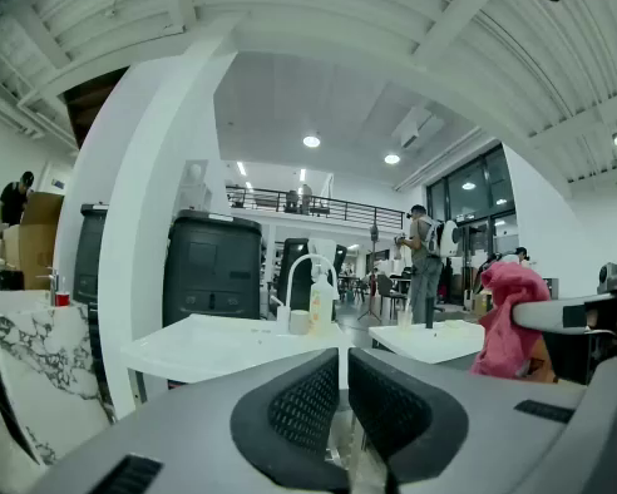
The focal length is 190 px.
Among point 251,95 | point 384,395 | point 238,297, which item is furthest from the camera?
point 251,95

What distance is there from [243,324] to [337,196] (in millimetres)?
6551

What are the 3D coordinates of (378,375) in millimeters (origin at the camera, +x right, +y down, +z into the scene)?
(30, 59, 72)

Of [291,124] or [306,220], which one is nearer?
[291,124]

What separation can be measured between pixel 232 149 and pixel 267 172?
138.7 cm

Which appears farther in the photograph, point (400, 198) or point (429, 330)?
point (400, 198)

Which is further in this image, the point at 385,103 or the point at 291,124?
the point at 291,124

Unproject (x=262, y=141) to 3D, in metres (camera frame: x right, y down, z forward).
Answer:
(-1.535, -3.381, 5.741)

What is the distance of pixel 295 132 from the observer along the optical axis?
17.971ft

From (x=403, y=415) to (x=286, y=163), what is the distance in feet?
23.12

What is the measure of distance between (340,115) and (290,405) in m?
6.21

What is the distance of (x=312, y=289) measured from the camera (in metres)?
0.84

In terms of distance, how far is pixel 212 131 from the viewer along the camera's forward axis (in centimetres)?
302.9

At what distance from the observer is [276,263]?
19.636ft

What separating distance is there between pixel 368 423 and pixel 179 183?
257.6 cm

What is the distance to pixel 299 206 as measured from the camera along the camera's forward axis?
6731mm

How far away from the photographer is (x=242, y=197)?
587.5 centimetres

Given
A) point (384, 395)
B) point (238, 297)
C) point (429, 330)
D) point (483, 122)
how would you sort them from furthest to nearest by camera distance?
point (483, 122) > point (238, 297) > point (429, 330) > point (384, 395)

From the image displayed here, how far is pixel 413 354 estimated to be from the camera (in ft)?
1.92

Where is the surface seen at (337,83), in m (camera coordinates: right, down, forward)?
(0.565, -4.051, 3.861)

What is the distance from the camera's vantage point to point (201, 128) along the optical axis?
2.57 meters

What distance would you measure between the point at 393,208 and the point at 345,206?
212.9 cm

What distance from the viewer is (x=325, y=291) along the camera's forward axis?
31.88 inches
